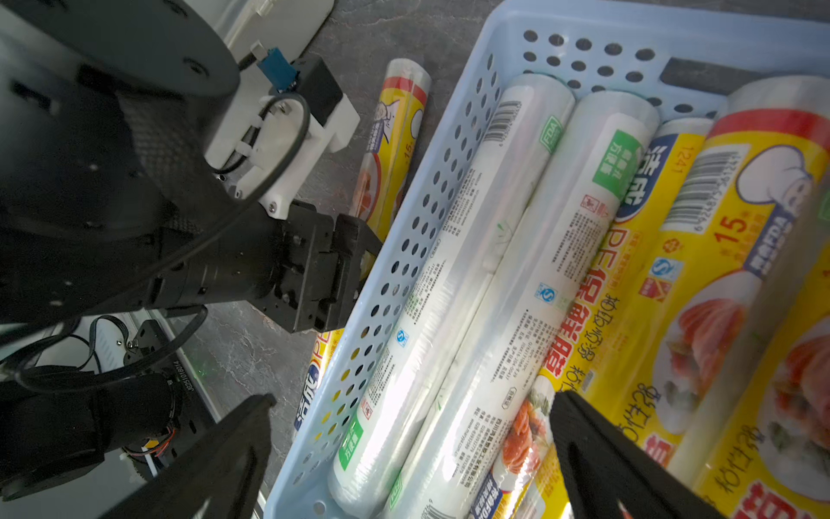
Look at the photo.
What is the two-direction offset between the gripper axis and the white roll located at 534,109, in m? Right 0.079 m and up 0.081 m.
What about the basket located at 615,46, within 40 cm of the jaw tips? Yes.
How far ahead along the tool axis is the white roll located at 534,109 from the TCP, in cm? ~14.4 cm.
